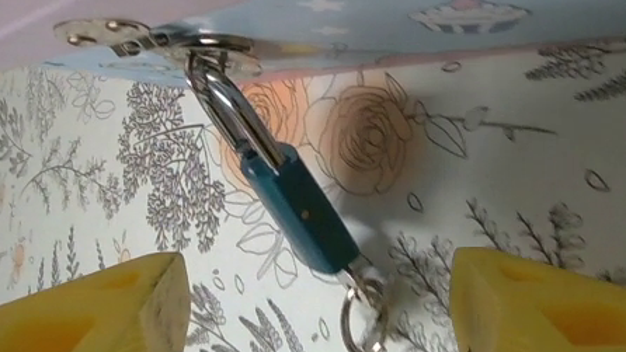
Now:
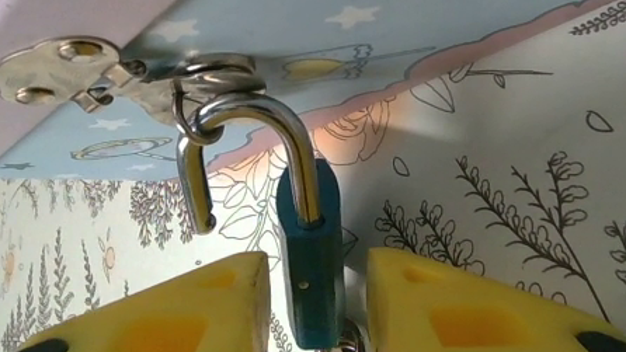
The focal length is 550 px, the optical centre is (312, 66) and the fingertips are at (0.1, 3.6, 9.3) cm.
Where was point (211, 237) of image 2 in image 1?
[228, 249]
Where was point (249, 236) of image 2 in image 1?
[267, 251]
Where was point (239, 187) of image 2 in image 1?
[257, 205]
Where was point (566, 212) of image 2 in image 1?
[564, 257]
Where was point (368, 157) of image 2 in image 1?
[384, 191]
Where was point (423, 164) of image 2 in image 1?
[435, 201]
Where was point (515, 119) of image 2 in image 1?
[522, 170]
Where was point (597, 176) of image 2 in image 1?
[593, 228]
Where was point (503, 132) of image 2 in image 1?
[511, 180]
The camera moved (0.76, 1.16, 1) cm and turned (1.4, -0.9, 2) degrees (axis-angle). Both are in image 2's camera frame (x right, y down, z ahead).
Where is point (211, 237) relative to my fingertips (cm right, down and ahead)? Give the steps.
Same point in image 1: (228, 249)
Lens distortion: small
With the camera's turn undone = (228, 249) rotated by (-1.4, 0.9, -2) degrees = (243, 266)
Parallax in x = 243 - 211 = 32 px
Pixels from centre = 243 - 312 = -69 px
Depth = (focal length × move right - pixels from centre × move ahead) / parallax = (550 × 0.76 - (-69) × 1) / 32 = (418 - (-69)) / 32 = 487 / 32 = 15.2 cm
Right of the camera = (x - centre x) × depth / focal length = (211 - 312) × 15.2 / 550 = -2.8 cm
Down from the camera = (y - centre y) × depth / focal length = (237 - 66) × 15.2 / 550 = 4.7 cm
From the fingertips = (right, down, depth) - fingertips = (-2.8, 4.7, 15.2) - (0.1, 3.6, 9.3) = (-2.9, 1.1, 5.9) cm
If I closed now, would that point be between the fingertips? no
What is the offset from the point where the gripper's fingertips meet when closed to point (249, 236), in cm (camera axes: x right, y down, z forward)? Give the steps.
Same point in image 1: (267, 251)
Lens distortion: small
With the camera's turn undone = (267, 251) rotated by (-1.4, 0.9, -2) degrees = (282, 267)
Parallax in x = 282 - 249 = 33 px
Pixels from centre = 282 - 312 = -30 px
Depth = (focal length × move right - pixels from centre × move ahead) / parallax = (550 × 0.76 - (-30) × 1) / 33 = (418 - (-30)) / 33 = 448 / 33 = 13.6 cm
Right of the camera = (x - centre x) × depth / focal length = (249 - 312) × 13.6 / 550 = -1.6 cm
Down from the camera = (y - centre y) × depth / focal length = (236 - 66) × 13.6 / 550 = 4.2 cm
From the fingertips = (right, down, depth) - fingertips = (-1.6, 4.2, 13.6) - (0.1, 3.6, 9.3) = (-1.7, 0.6, 4.3) cm
If I closed now, would that point be between the fingertips? no
